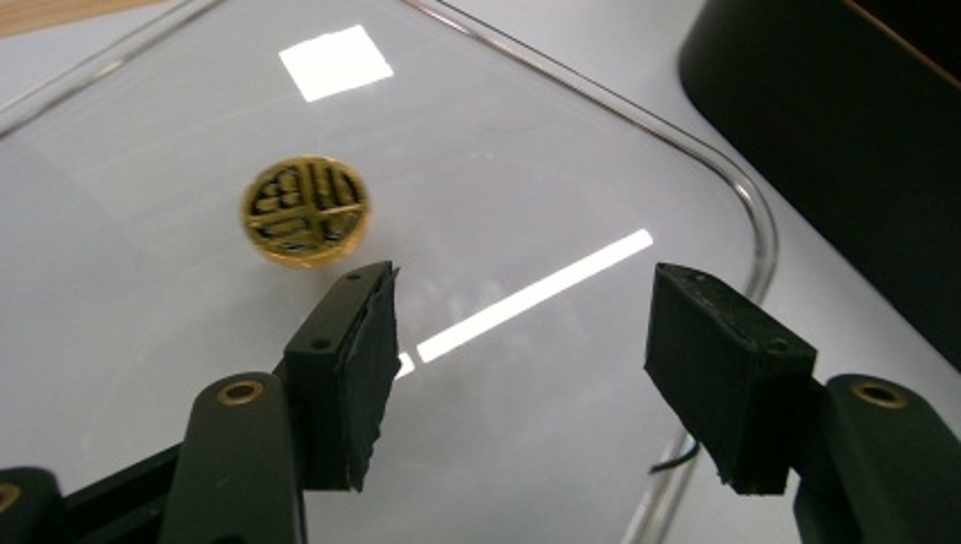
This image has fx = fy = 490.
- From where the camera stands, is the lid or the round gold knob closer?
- The round gold knob is closest.
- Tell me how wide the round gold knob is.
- About 3.4 centimeters.
